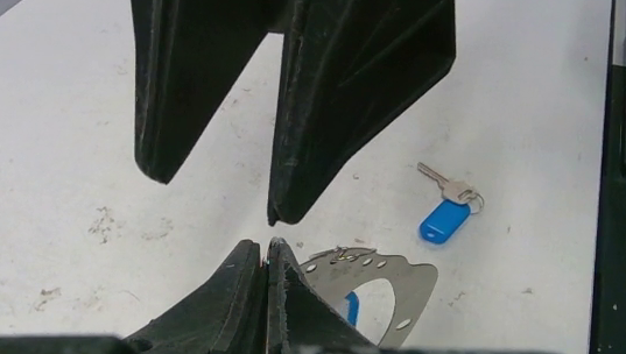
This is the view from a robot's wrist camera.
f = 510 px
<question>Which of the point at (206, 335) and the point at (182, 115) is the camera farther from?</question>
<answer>point at (182, 115)</answer>
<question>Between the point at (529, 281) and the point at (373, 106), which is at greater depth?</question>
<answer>point at (529, 281)</answer>
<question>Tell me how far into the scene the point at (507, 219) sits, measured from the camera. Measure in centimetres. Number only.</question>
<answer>37.5</answer>
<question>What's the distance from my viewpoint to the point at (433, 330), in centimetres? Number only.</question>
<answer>32.1</answer>
